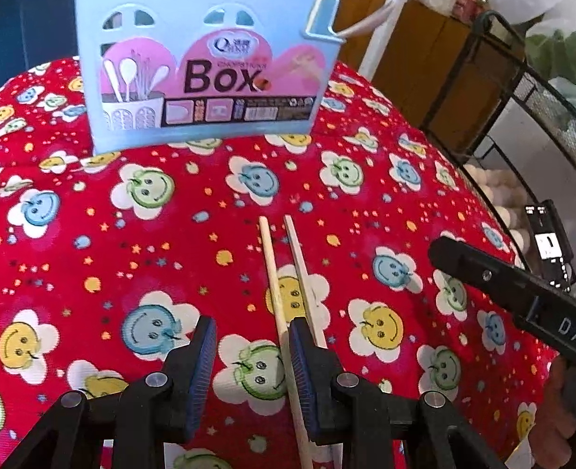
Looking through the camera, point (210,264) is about 15.0 centimeters away.
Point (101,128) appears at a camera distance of 16.4 centimeters.
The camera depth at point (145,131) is 18.0 centimeters.
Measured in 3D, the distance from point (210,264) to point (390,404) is 11.2 centimeters.
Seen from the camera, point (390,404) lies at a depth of 7.1 centimeters.
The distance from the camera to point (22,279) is 10.9 centimeters.
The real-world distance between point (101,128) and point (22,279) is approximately 11.6 centimeters.
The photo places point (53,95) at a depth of 22.3 centimeters.
